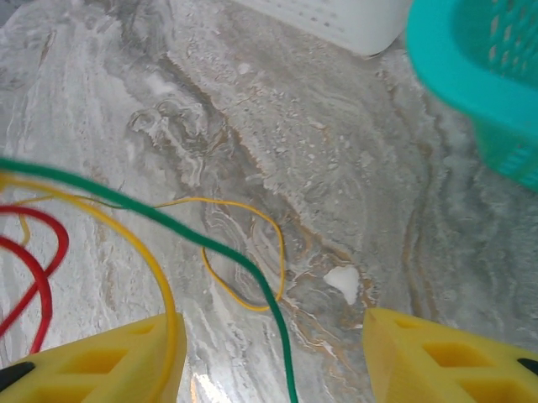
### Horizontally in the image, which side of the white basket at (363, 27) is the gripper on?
Left

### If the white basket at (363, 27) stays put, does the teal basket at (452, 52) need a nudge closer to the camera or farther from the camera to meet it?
Farther

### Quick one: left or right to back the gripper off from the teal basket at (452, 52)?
Left

